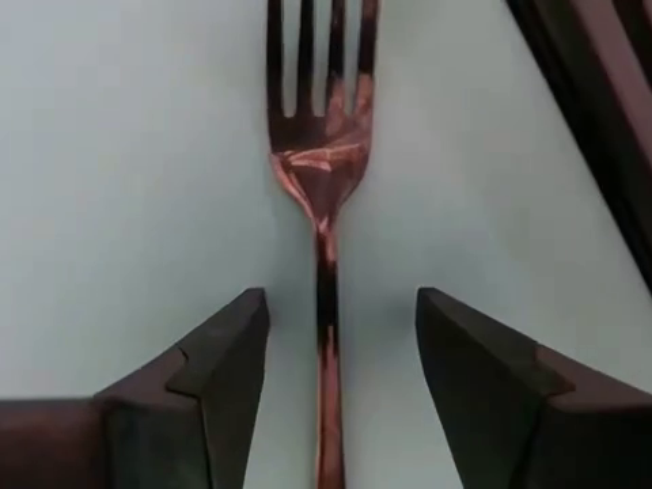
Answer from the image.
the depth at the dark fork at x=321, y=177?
Approx. 4.1 in
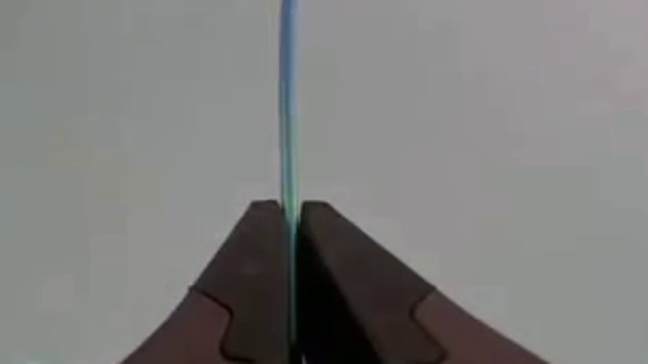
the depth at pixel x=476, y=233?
Approx. 15.8 in
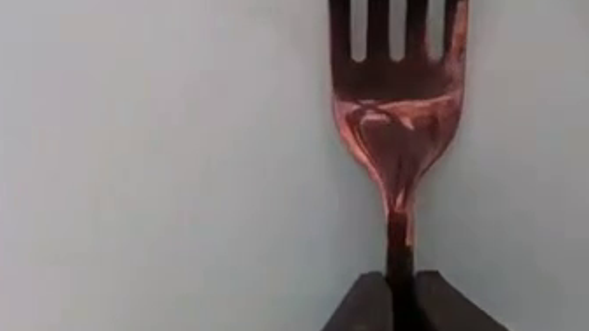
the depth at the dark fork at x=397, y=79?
Approx. 4.0 in
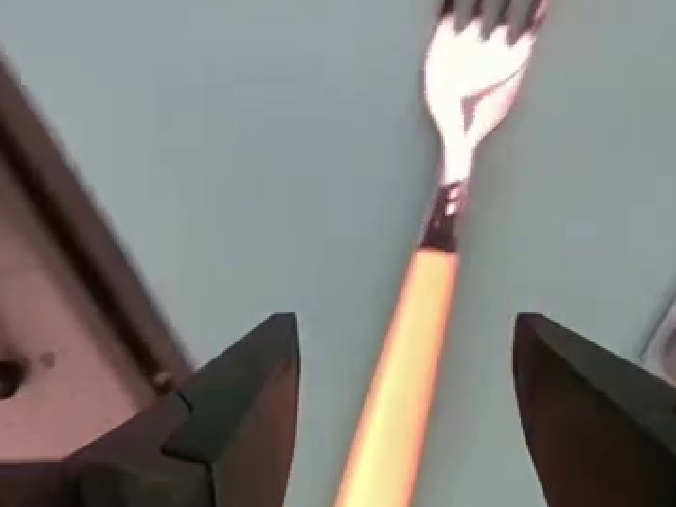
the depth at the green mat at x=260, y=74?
Approx. 5.7 in
